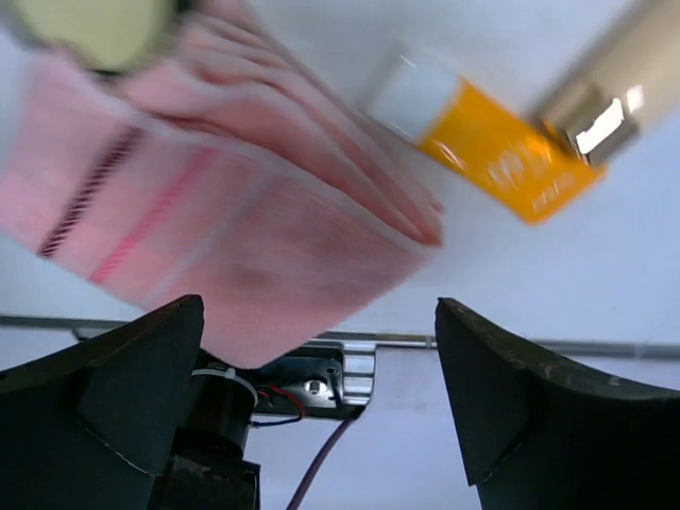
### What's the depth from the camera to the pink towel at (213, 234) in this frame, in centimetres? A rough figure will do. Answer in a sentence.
In this image, the depth of the pink towel at (213, 234) is roughly 21 cm.

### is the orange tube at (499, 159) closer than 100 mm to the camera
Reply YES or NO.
NO

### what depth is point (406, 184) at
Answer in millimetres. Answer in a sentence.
The depth of point (406, 184) is 202 mm.

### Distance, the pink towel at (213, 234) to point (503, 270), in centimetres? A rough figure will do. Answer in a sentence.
The actual distance between the pink towel at (213, 234) and point (503, 270) is close to 17 cm.

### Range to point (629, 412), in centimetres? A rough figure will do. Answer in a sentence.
Relative to the camera, point (629, 412) sits at a depth of 5 cm.

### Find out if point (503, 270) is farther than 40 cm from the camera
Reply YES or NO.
NO

